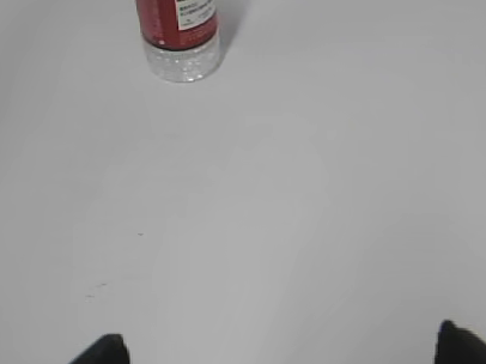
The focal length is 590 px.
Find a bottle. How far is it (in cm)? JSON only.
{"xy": [175, 6], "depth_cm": 43.2}
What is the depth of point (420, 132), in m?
0.466
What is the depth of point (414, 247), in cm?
40.0
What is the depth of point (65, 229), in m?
0.399
